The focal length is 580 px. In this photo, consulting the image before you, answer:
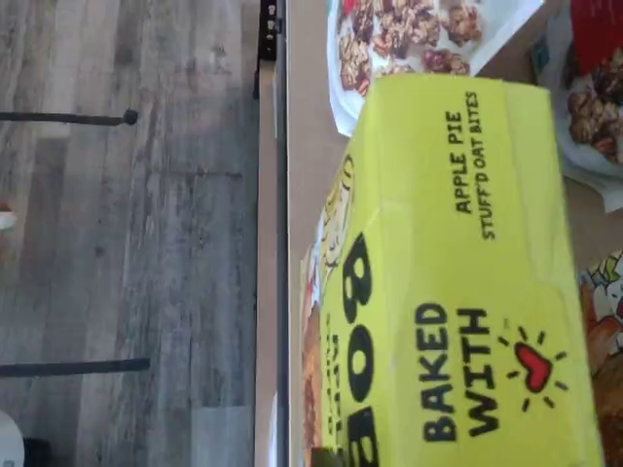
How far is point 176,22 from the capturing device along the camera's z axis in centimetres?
123.0

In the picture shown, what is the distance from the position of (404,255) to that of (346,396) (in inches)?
1.73

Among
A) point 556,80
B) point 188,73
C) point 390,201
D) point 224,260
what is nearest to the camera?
point 390,201

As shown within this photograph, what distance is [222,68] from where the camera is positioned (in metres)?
1.201

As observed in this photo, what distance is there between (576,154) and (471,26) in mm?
123

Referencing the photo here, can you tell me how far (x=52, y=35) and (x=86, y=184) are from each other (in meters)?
0.345

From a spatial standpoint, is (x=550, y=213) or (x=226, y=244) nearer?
(x=550, y=213)

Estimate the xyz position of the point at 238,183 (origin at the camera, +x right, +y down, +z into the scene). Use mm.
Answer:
(-155, -115, 1109)

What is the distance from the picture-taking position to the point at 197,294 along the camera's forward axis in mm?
1020

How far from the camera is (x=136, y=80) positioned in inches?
45.85

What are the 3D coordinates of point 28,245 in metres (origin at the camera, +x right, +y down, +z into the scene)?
(-0.499, 0.003, 1.014)

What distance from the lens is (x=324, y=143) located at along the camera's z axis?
0.322m

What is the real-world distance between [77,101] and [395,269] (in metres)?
1.153

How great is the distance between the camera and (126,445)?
91.8cm

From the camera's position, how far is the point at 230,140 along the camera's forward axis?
1.141 metres

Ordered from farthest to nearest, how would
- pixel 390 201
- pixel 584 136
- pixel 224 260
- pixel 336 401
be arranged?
1. pixel 224 260
2. pixel 584 136
3. pixel 336 401
4. pixel 390 201

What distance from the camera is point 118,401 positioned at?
0.940m

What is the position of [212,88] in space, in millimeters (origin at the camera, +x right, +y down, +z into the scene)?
(-215, -313, 1181)

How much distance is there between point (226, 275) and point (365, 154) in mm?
923

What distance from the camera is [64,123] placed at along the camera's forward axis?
1.111 meters

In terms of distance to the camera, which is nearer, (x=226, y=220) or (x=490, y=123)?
(x=490, y=123)

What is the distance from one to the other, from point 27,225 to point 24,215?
2.0 centimetres
